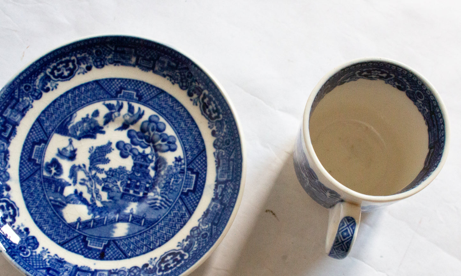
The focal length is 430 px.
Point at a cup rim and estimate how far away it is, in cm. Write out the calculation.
Location: (340, 185)
Endpoints: (314, 88), (432, 179)
Span in the image = sqrt((432 - 314)^2 + (179 - 88)^2) = 149 px
Actual span: about 6.7 cm
Distance from the camera = focal length * actual span / span in the image = 430 * 6.7 / 149 = 19.3 cm
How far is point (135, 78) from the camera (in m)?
0.255
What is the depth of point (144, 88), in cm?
25.5
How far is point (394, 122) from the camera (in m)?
0.239
